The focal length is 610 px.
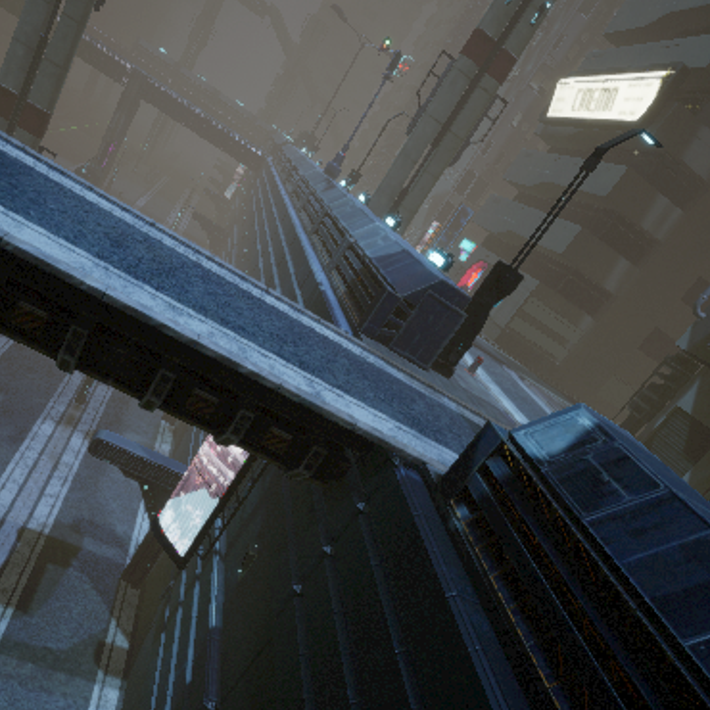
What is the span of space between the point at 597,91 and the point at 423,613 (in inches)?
1350

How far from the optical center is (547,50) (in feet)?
176

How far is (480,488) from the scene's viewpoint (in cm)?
770

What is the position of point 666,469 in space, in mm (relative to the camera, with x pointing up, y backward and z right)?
(-1410, -7494, 3687)

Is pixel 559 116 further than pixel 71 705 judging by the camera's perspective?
Yes

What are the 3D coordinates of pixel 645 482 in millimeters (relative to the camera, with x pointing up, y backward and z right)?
(-1346, -6399, 2951)

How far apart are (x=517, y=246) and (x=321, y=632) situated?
3256cm

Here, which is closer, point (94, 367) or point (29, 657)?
point (94, 367)

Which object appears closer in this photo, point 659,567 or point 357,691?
point 659,567

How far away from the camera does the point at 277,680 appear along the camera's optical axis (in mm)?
8583

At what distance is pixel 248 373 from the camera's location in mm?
8150

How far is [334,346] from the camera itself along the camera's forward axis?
39.4ft

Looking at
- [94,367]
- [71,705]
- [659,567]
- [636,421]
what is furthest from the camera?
[636,421]

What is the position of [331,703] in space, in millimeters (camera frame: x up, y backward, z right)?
(-4370, -7164, -305)

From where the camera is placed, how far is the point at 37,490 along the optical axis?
68.9 feet

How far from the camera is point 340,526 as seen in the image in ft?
31.0

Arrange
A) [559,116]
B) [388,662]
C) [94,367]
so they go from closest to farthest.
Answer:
[388,662] < [94,367] < [559,116]

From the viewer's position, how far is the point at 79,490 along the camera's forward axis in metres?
22.4

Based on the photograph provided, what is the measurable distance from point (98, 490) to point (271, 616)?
1537cm

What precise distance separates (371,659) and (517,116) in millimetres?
55271

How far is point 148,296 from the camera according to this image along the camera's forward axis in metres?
8.30

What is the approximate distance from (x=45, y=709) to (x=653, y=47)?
37.9 metres

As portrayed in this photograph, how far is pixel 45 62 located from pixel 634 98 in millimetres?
25856
